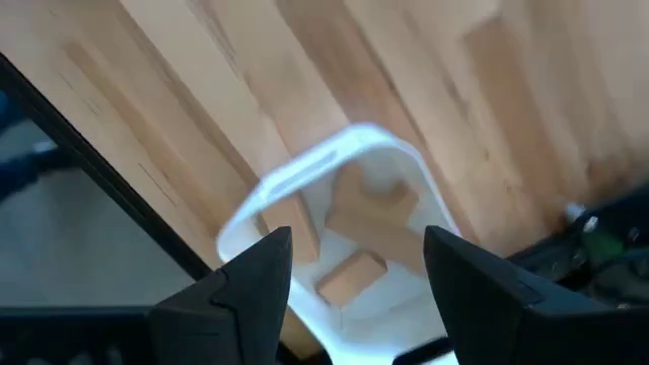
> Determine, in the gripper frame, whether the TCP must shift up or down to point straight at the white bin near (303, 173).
The gripper should go down.
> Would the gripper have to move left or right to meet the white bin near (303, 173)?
Left, I think.
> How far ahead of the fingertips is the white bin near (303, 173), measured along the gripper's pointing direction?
Approx. 0.145 metres.
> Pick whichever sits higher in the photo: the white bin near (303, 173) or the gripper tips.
The white bin near (303, 173) is higher in the photo.
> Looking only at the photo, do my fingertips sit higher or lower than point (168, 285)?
In the photo, the fingertips appear higher than point (168, 285).
